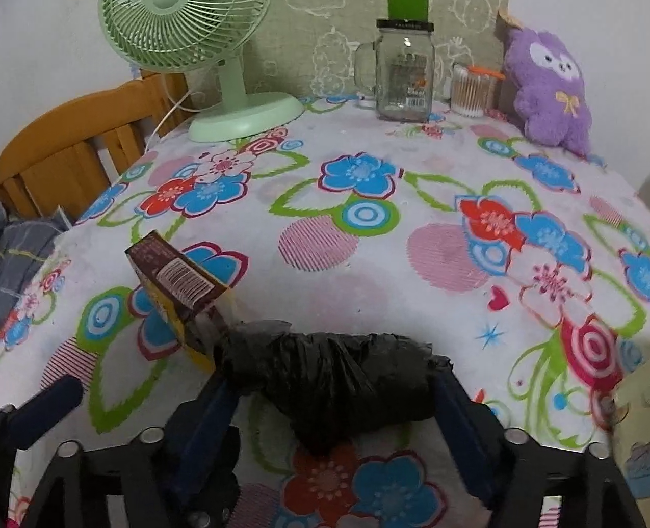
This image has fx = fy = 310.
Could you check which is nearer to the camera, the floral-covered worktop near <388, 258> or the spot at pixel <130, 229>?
the floral-covered worktop near <388, 258>
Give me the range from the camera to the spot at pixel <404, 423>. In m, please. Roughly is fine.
0.12 m
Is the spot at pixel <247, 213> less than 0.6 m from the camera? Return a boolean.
true
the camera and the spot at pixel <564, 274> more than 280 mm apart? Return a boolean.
false
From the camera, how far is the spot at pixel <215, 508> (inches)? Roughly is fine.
3 in
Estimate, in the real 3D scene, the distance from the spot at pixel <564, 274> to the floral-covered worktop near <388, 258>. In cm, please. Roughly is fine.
13 cm
